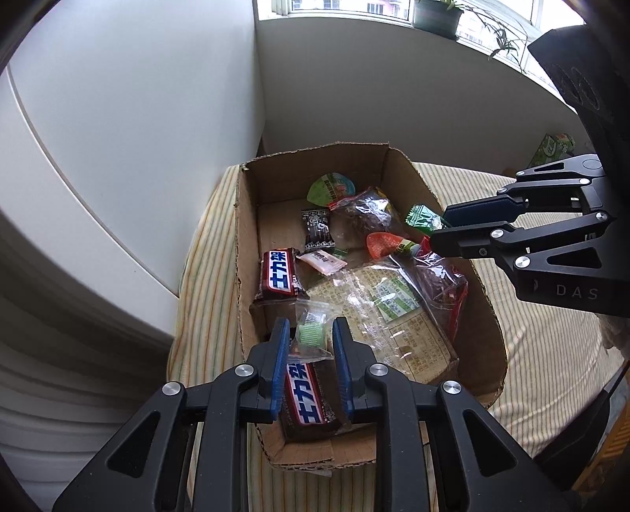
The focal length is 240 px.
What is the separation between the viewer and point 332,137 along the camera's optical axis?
0.681 m

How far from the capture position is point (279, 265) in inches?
7.32

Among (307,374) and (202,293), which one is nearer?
(307,374)

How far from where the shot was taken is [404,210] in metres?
0.234

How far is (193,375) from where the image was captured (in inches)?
6.70

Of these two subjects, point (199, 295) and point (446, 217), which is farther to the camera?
point (199, 295)

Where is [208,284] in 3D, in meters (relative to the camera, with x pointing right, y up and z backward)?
(-0.096, -0.022, -0.213)

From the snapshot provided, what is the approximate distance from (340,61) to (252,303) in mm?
637

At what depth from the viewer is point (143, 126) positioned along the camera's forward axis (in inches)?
5.14

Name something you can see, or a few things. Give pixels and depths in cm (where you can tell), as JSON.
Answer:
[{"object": "white curved cabinet", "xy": [117, 138]}, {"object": "green candy", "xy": [310, 333], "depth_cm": 11.7}, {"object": "open cardboard box", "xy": [398, 166], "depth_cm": 22.8}, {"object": "packet", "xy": [421, 219], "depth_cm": 15.2}, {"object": "potted plant", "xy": [435, 14]}, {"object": "flat cracker pack", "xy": [398, 315], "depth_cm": 16.1}]

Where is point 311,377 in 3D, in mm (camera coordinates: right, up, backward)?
(1, -78, -148)

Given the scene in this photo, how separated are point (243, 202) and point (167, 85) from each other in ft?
0.461

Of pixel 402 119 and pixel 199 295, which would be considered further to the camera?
pixel 402 119

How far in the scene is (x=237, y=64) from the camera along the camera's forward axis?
0.315 metres

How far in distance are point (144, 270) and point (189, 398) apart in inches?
4.72

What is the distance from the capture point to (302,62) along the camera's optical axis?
18.52 inches

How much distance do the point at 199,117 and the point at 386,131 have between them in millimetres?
613

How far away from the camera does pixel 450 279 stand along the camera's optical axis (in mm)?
155
